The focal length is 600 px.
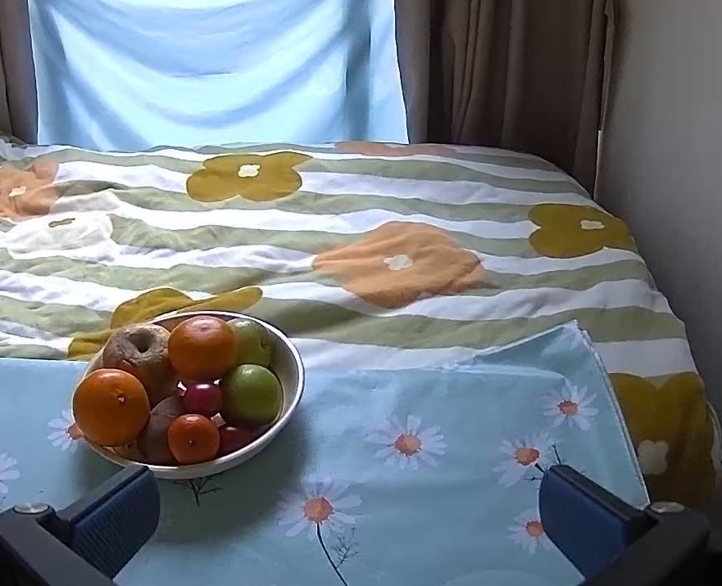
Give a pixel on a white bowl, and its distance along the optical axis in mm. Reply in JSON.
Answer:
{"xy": [290, 375], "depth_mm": 523}

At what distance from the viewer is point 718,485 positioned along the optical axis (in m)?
0.718

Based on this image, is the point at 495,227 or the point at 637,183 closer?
the point at 495,227

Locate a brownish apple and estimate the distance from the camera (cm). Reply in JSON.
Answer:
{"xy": [138, 348], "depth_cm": 49.6}

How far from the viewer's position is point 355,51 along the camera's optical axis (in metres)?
1.660

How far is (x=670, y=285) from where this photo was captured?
1.195 metres

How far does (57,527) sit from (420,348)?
0.796 metres

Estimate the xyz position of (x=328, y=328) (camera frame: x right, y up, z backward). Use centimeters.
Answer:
(-4.8, -5.2, -90.7)

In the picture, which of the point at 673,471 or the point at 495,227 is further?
the point at 495,227

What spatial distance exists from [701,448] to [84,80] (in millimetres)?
1810

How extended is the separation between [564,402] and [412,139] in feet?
4.225

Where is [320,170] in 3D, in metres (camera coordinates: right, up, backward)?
(-0.088, 0.272, -1.338)

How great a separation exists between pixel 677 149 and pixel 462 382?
35.49 inches

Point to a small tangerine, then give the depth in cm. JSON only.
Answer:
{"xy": [192, 437], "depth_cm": 42.4}

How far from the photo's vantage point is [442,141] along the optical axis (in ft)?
5.554

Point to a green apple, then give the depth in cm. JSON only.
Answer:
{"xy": [251, 394], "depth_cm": 46.6}

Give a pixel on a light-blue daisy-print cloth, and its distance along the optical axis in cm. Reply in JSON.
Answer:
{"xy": [420, 479], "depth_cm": 45.6}

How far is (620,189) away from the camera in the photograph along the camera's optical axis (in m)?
1.428

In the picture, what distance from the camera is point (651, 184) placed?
126.3 centimetres

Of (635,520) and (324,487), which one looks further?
(324,487)

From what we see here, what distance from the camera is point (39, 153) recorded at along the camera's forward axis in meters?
1.460

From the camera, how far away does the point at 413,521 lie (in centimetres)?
42.2
